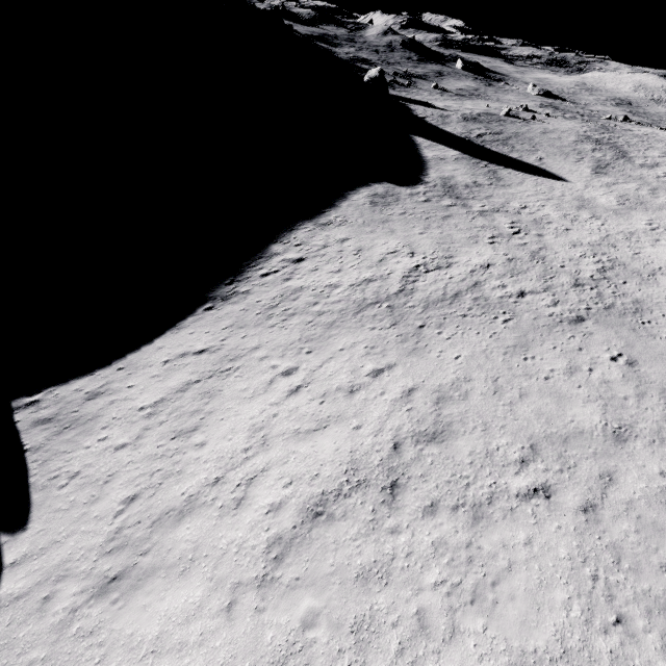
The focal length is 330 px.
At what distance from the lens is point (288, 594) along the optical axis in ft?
24.8

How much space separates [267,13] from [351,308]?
284 ft

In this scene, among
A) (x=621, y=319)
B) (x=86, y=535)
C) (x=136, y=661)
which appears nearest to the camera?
(x=136, y=661)

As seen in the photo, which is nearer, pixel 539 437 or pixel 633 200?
pixel 539 437

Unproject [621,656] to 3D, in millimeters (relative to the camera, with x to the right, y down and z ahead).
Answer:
(5718, 6398, 6594)

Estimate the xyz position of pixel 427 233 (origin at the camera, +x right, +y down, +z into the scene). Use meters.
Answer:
(6.43, -6.78, 22.73)

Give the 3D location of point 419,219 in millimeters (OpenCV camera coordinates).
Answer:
(6438, -8442, 24672)

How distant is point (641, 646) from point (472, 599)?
10.5ft

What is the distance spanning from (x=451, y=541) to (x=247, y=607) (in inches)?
198

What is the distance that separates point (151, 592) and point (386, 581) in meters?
5.43

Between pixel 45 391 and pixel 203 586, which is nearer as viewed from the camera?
pixel 203 586

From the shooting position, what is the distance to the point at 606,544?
8164 mm

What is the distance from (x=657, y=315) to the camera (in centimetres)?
1589

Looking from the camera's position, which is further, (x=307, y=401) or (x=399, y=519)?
(x=307, y=401)

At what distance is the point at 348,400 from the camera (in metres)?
12.0

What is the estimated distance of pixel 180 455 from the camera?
10.4m

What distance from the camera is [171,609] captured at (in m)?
7.40

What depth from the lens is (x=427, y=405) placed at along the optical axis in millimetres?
11711

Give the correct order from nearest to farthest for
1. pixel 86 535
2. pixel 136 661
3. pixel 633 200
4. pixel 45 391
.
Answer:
pixel 136 661, pixel 86 535, pixel 45 391, pixel 633 200

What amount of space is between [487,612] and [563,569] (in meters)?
2.18

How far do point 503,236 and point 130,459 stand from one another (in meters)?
24.5

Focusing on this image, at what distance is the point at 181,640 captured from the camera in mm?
6969

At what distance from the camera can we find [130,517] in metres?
8.95
